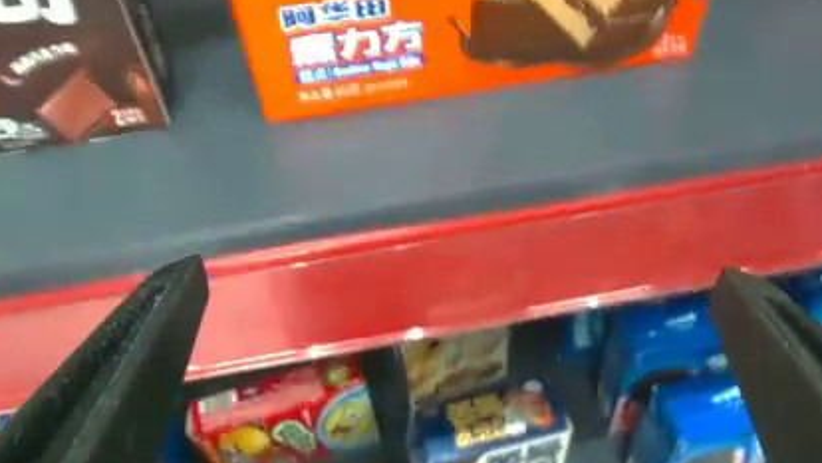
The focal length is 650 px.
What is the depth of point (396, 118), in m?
0.24
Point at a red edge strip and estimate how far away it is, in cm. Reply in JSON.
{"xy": [612, 247], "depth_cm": 21.7}
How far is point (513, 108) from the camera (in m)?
0.23
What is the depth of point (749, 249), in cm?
22.5
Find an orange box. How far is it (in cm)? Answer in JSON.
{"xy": [374, 32], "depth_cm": 21.4}
